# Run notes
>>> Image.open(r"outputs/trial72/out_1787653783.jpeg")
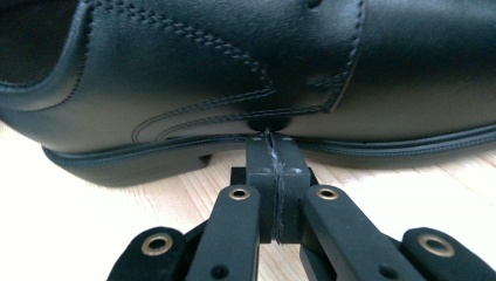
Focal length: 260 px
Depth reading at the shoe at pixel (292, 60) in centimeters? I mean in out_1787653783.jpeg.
7.5 centimeters
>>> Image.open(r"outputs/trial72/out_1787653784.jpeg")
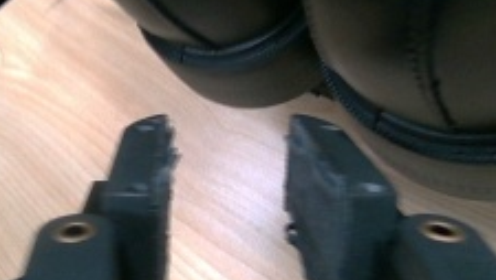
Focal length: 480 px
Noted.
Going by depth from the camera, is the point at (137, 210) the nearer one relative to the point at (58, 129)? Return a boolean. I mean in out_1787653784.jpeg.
true
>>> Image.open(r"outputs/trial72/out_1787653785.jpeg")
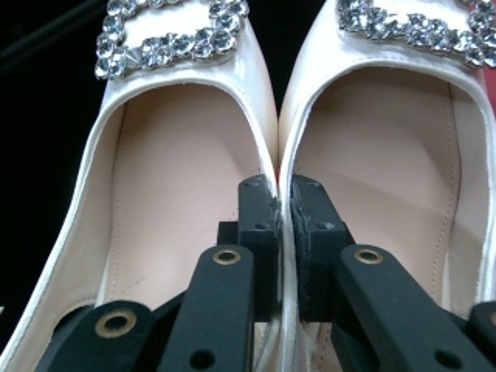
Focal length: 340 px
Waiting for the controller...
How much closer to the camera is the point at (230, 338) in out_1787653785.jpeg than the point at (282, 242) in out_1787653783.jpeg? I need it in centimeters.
3.2 centimeters
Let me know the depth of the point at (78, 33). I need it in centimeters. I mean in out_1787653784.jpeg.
40.7 centimeters
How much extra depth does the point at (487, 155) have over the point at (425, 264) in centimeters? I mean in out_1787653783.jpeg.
6.0 centimeters
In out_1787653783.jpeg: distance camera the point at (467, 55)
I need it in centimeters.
6.8 centimeters
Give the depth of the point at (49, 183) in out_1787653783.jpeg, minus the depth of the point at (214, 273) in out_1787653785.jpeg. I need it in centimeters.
10.5 centimeters
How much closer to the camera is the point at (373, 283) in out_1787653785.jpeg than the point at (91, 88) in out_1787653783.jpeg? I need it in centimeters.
2.6 centimeters
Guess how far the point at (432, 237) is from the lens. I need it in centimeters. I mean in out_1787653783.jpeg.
5.7 centimeters
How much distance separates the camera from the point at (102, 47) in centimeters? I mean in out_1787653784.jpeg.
38.6 centimeters
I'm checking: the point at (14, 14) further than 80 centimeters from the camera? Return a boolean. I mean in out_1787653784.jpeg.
false
